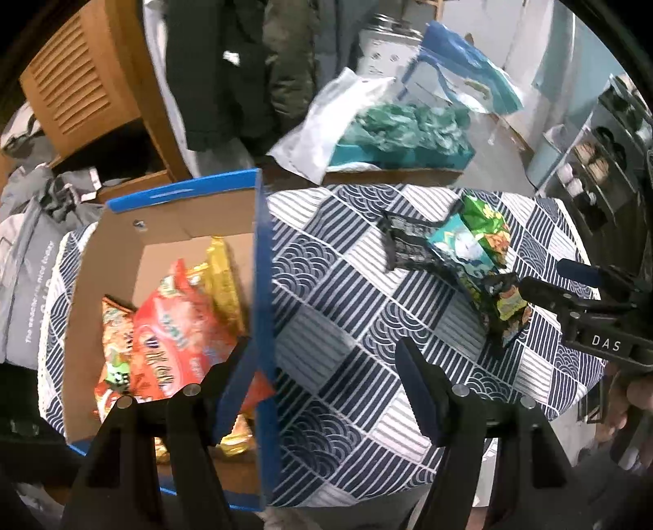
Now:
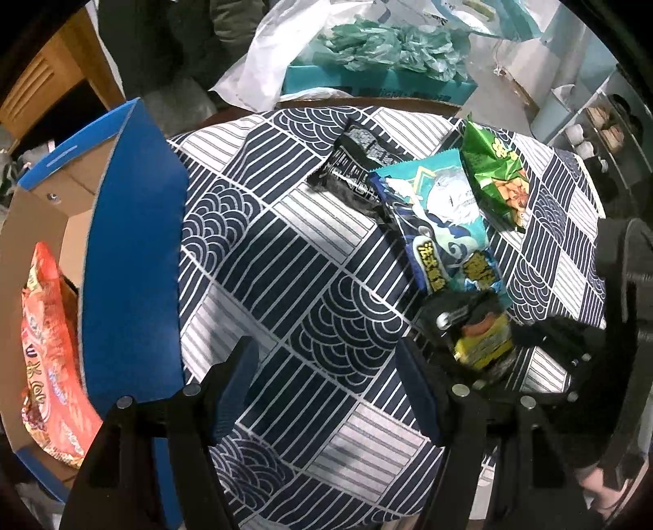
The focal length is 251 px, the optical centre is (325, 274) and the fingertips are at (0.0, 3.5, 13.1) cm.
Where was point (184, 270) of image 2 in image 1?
[278, 296]
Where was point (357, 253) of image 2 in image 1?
[398, 288]
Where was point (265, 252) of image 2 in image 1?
[343, 286]
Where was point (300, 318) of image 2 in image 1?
[366, 327]
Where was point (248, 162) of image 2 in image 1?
[324, 224]
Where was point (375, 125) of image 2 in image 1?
[404, 199]
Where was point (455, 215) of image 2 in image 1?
[471, 255]
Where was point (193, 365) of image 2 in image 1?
[285, 363]
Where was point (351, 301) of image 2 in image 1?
[396, 317]
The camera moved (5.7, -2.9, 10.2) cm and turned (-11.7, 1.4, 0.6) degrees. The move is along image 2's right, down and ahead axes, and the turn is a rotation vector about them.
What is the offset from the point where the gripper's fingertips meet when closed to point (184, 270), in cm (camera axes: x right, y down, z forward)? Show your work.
In image 1: (278, 296)
Lens distortion: too large to triangulate
Depth ≈ 18.8 cm
Right of the camera ≈ -11.9 cm
Down from the camera ≈ -0.4 cm
From the fingertips = (right, down, depth) - fingertips = (-11.9, -0.4, 18.8) - (0.0, 3.5, 13.1) = (-11.9, -3.9, 5.7) cm
Is that point where the fingertips would close? no
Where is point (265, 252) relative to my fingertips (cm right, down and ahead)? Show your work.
In image 1: (343, 286)
Lens distortion: small
Without the rotation = (343, 286) rotated by (11.7, -1.4, -0.6) degrees = (337, 234)
Parallax in x = 337 - 265 = 72 px
Pixels from centre = 337 - 325 = 12 px
Depth = (focal length × move right - pixels from centre × move ahead) / parallax = (251 × 5.7 - 12 × 10.2) / 72 = (1430.7 - 122.4) / 72 = 1308.3 / 72 = 18.2 cm
Right of the camera = (x - centre x) × depth / focal length = (265 - 325) × 18.2 / 251 = -4.4 cm
Down from the camera = (y - centre y) × depth / focal length = (252 - 274) × 18.2 / 251 = -1.6 cm
From the fingertips = (right, down, depth) - fingertips = (-4.4, -1.6, 18.2) - (0.0, 3.5, 13.1) = (-4.4, -5.1, 5.1) cm
Is that point where the fingertips would close? no
